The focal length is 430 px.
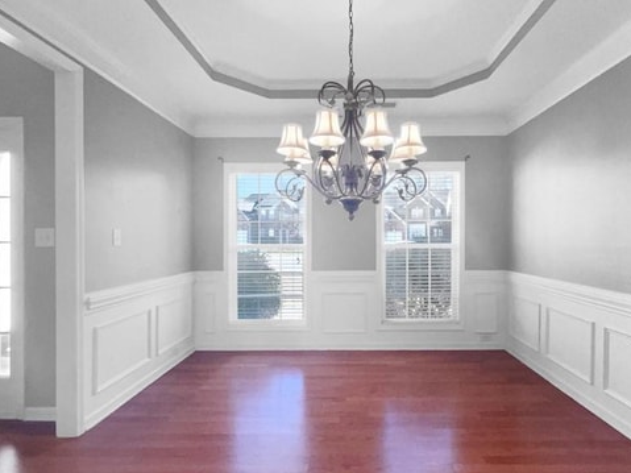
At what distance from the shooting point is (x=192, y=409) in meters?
3.26

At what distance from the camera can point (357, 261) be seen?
4.91 m

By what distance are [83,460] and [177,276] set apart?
2231 millimetres

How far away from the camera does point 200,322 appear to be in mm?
5021

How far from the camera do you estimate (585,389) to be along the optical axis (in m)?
3.00

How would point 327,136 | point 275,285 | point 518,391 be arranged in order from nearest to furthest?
point 327,136
point 518,391
point 275,285

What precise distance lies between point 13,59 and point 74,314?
178 cm

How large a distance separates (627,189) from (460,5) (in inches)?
62.6

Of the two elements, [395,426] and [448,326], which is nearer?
[395,426]

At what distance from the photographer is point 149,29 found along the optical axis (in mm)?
2938

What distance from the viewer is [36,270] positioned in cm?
309

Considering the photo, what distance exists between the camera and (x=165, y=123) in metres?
4.36

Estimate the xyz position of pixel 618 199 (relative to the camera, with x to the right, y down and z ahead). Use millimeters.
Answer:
(2032, -247, 2717)

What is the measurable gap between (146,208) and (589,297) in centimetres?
368

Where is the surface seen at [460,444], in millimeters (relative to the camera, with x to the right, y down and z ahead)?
(894, 1284, 2490)

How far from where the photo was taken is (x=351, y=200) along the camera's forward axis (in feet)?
8.72

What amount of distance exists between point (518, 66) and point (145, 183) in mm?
3248

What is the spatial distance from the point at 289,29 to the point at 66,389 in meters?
2.83

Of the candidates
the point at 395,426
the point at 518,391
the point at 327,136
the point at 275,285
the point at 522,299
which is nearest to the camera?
the point at 327,136

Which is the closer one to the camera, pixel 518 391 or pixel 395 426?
pixel 395 426

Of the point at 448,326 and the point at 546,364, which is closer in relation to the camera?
the point at 546,364

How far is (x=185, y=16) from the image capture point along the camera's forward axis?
9.69 ft

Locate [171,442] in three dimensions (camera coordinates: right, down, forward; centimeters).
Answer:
(-90, 130, 271)
